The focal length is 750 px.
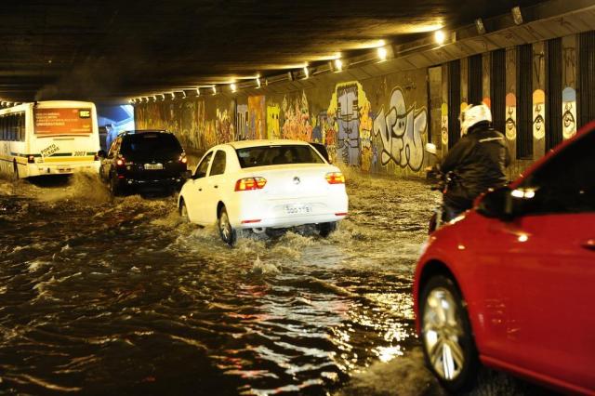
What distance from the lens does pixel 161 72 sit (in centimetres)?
3197

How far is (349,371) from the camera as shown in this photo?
5.38 meters

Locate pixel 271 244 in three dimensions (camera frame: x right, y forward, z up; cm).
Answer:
(-40, 1145, -70)

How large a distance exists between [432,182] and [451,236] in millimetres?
17751

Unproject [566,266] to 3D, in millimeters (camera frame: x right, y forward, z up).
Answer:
(1319, 3678, -335)

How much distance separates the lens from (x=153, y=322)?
7.09m

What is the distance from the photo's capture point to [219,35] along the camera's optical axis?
2009 cm

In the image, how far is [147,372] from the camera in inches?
218

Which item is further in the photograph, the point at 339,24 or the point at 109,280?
the point at 339,24

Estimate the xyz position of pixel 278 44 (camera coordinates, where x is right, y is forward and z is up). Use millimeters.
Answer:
(-582, 22906, 4697)

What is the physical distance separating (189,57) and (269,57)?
299cm

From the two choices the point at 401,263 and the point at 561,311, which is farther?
the point at 401,263

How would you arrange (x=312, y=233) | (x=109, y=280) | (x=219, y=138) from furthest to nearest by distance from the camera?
(x=219, y=138) > (x=312, y=233) > (x=109, y=280)

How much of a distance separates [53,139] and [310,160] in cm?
1558

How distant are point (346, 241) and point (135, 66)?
748 inches

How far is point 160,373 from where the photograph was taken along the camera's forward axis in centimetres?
552

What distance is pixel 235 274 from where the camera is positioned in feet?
30.6

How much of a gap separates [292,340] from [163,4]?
10.2 meters

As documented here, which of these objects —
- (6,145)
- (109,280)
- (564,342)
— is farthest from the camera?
(6,145)

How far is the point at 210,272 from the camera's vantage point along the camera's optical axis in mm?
9492

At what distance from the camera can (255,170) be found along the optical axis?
11062 millimetres

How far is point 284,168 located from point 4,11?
761cm

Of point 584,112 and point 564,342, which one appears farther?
point 584,112
